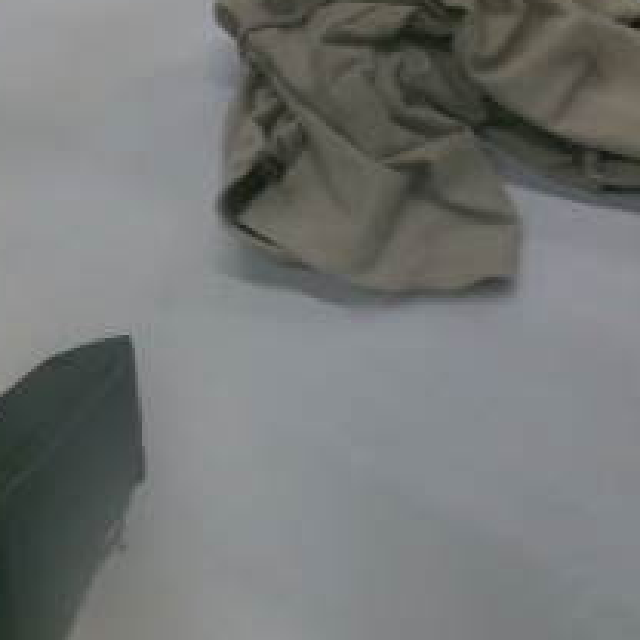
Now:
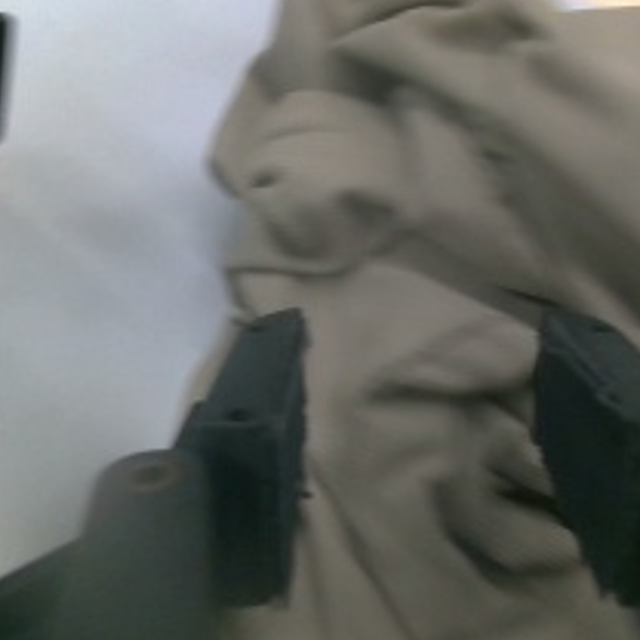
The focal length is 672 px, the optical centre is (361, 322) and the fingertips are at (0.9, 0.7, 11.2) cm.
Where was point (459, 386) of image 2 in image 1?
[371, 33]
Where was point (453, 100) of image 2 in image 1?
out of view
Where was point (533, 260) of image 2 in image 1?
out of view
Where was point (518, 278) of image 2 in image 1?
out of view
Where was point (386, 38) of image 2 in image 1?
out of view
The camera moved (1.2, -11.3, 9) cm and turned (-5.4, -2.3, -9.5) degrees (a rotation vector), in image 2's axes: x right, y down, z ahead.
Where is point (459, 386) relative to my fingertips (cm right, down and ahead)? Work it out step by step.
In image 1: (371, 33)
Lens distortion: small
Without the rotation = (371, 33) rotated by (5.4, 2.3, 9.5) degrees = (454, -38)
Shift in y = -38 − 386 = -424 px
Pixels from centre = -38 − 322 = -360 px
Depth = (focal length × move down − pixels from centre × move ahead) ÷ shift = (672 × (-11.3) − (-360) × 9) ÷ (-424) = (-7593.6 − (-3240)) ÷ (-424) = -4353.6 ÷ (-424) = 10.3 cm
Right of the camera = (x − centre x) × depth ÷ focal length = (459 − 361) × 10.3 ÷ 672 = 1.5 cm
Down from the camera = (y − centre y) × depth ÷ focal length = (386 − 322) × 10.3 ÷ 672 = 1.0 cm
Offset = (right, down, depth) − fingertips = (1.5, 1.0, 10.3) − (0.9, 0.7, 11.2) = (0.6, 0.3, -0.9) cm
Between the fingers? yes
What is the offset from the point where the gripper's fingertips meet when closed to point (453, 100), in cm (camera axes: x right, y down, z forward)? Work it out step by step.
In image 1: out of view, so can't triangulate
Depth by eye ≈ 11.2 cm
Right of the camera = (x − centre x) × depth ÷ focal length = (453 − 361) × 11.2 ÷ 672 = 1.5 cm
Down from the camera = (y − centre y) × depth ÷ focal length = (100 − 322) × 11.2 ÷ 672 = -3.7 cm
Offset = (right, down, depth) − fingertips = (1.5, -3.7, 11.2) − (0.9, 0.7, 11.2) = (0.6, -4.4, 0.0) cm
Between the fingers? no
